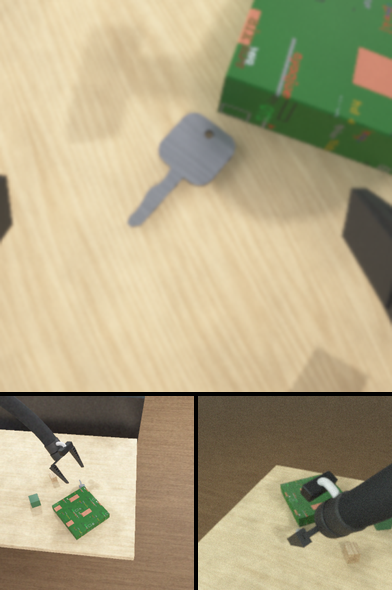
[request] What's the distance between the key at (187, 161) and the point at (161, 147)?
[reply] The vector from the key at (187, 161) to the point at (161, 147) has a length of 1.2 cm.
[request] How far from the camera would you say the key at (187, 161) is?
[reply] The key at (187, 161) has a depth from the camera of 17.9 cm.
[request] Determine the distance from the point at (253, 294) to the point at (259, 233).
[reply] The point at (253, 294) and the point at (259, 233) sit about 2.4 cm from each other.
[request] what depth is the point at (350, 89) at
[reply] The camera is separated from the point at (350, 89) by 15.9 cm.
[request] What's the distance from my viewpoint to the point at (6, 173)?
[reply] In this image, the depth of the point at (6, 173) is roughly 17.7 cm.
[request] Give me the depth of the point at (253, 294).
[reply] Seen from the camera, the point at (253, 294) lies at a depth of 17.0 cm.
